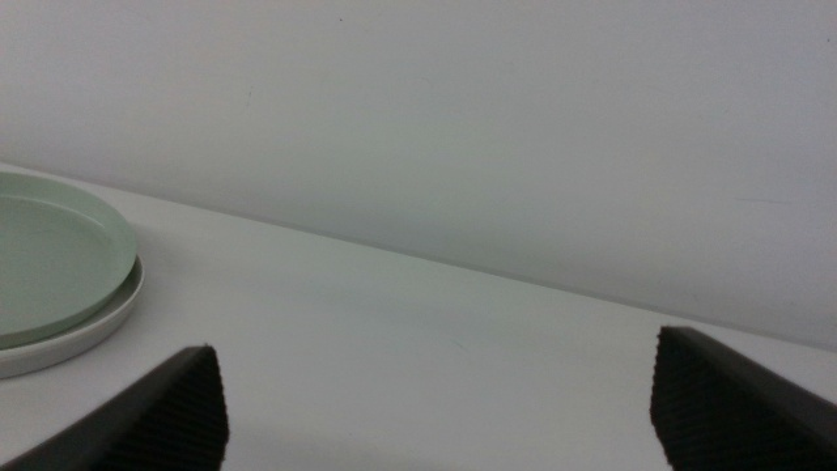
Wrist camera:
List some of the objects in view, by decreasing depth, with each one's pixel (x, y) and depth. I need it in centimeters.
1. light green plate: [64, 251]; 45.2 cm
2. white plate: [60, 347]; 35.7 cm

